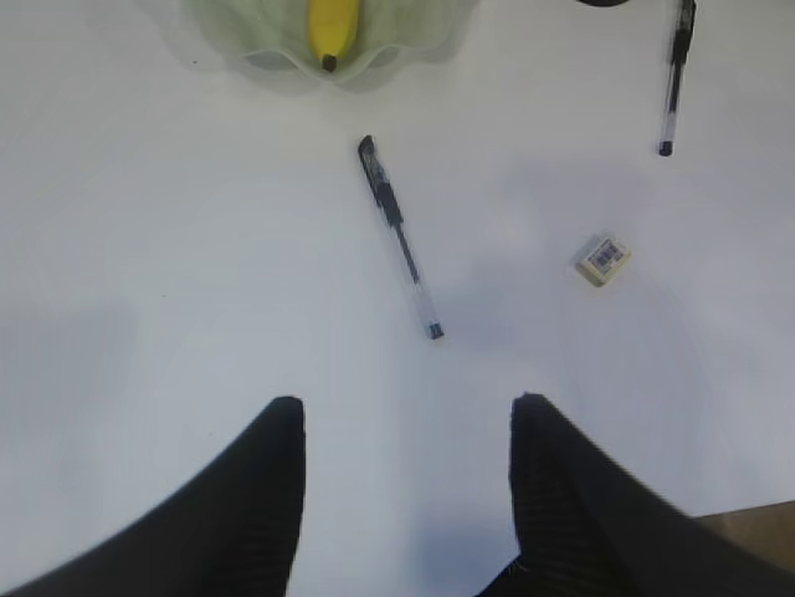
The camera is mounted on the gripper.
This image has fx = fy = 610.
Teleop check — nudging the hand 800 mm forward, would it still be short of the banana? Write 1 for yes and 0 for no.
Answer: 0
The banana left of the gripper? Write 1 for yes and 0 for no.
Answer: 1
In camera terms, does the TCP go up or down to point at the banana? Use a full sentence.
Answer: For the jaws to point directly at the banana, the camera frame direction is up.
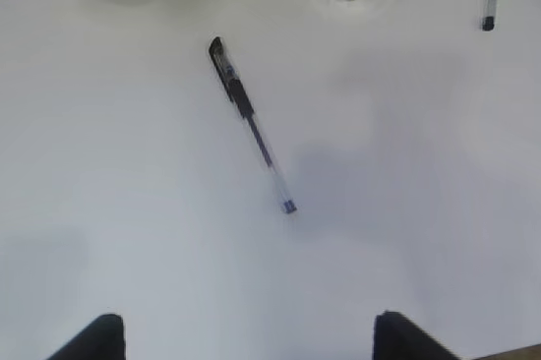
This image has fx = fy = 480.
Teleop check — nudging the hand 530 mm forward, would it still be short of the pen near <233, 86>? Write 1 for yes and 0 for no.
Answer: 0
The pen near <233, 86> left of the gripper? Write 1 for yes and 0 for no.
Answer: 1
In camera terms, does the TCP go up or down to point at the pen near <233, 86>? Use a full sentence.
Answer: For the jaws to point directly at the pen near <233, 86>, the camera frame direction is up.
